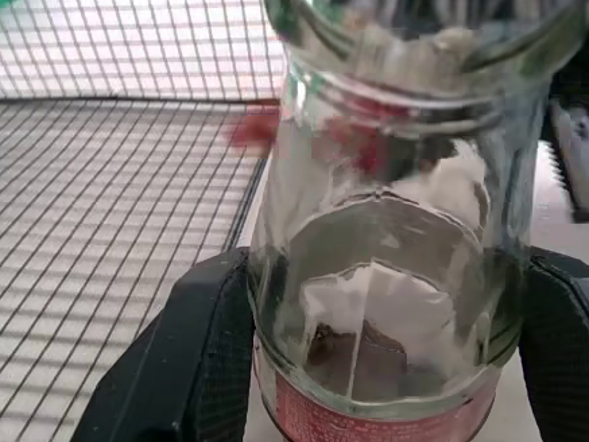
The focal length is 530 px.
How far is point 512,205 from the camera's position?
0.07m

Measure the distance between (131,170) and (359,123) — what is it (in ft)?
0.95

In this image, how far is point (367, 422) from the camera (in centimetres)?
8.1

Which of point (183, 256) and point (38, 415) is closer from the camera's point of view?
point (38, 415)

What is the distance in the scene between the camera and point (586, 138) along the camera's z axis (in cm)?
13.6

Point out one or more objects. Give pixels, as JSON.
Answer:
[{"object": "glass bottle", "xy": [380, 305]}]

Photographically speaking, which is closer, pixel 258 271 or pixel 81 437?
pixel 81 437

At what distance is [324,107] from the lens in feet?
0.24

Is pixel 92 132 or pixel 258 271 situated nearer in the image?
pixel 258 271

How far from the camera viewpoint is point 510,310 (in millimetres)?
80

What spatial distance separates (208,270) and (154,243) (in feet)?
0.66

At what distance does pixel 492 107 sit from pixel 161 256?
0.741 feet

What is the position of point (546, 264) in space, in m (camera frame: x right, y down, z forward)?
(0.040, 0.007, 0.082)

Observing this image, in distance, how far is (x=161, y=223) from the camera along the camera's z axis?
292mm

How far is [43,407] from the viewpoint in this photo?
20.6 centimetres

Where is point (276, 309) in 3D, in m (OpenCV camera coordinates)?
(-0.003, 0.014, 0.084)

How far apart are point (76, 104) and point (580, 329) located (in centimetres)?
41.7

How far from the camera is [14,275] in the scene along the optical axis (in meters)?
0.27
